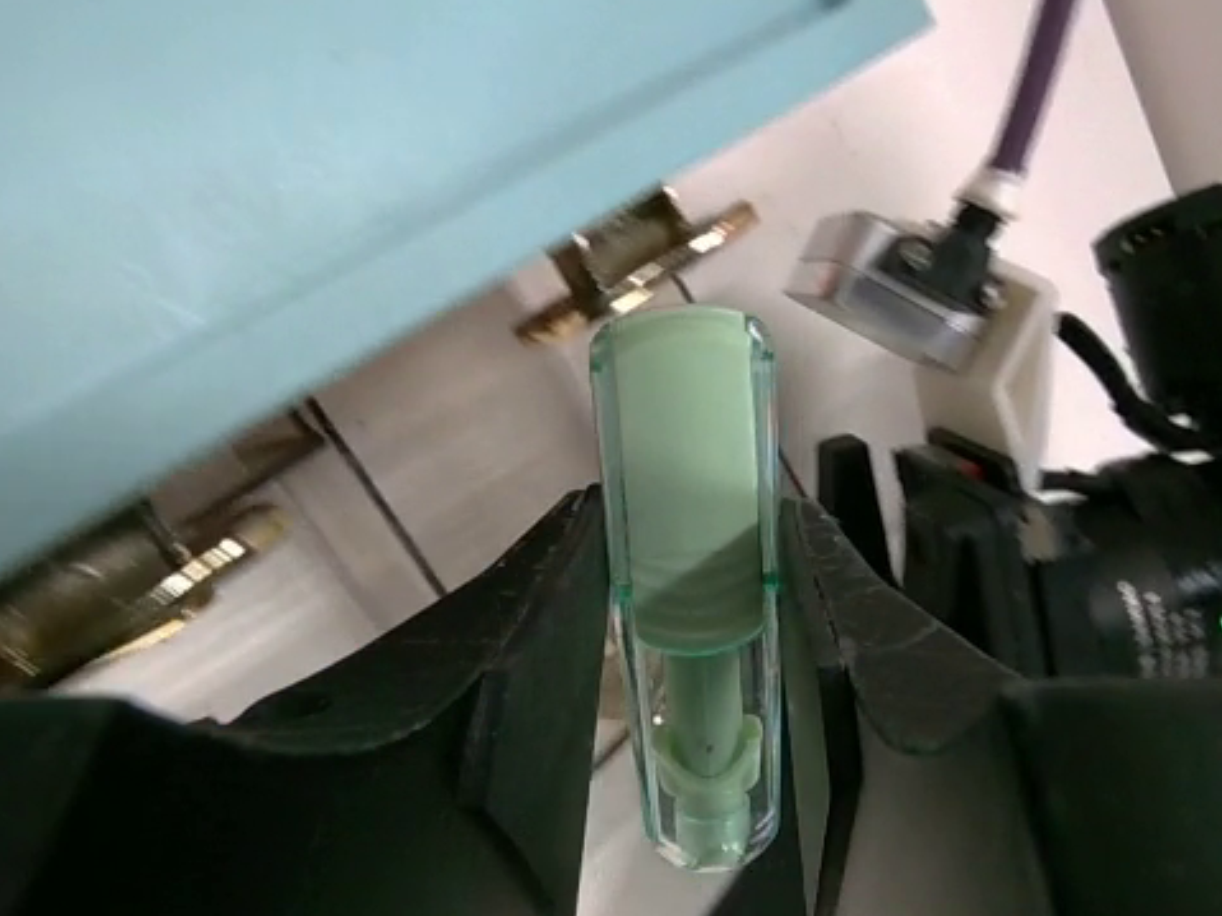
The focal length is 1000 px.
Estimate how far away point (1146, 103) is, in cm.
44.9
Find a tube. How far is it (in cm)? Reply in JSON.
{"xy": [684, 547], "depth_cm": 13.5}
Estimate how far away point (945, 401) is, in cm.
24.0
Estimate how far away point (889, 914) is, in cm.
6.3
